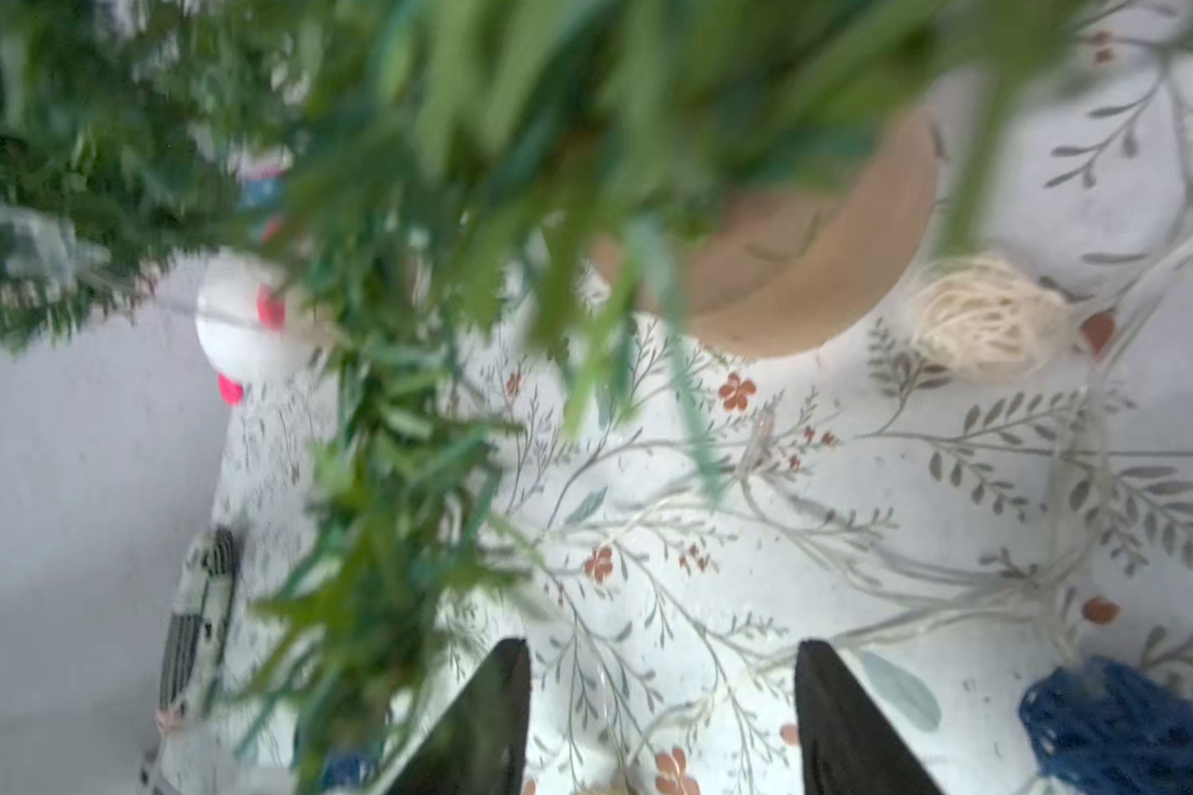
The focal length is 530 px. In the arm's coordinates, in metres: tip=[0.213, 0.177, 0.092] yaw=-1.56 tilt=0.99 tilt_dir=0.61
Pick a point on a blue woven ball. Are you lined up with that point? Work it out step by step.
Blue woven ball: pixel (1116, 738)
Going straight down, the gripper lands at: (851, 624)
Error right in the picture ≈ 0.059 m
Error up in the picture ≈ -0.013 m
Picture right, in the arm's axes = (cos(yaw), sin(yaw)) = (cos(-1.56), sin(-1.56)) = (0.011, -1.000)
Picture up, in the arm's axes = (-sin(yaw), cos(yaw)) = (1.000, 0.011)
Move = error right × picture right + error up × picture up = 0.059 × (0.011, -1.000) + (-0.013) × (1.000, 0.011) = (-0.012, -0.059) m
New position = tip + move = (0.213, 0.177) + (-0.012, -0.059) = (0.201, 0.118) m
Distance to move = √((-0.012)² + (-0.059)²) = 0.060 m
Lined up (within 0.02 m)? 0.060 ≥ 0.02, so no
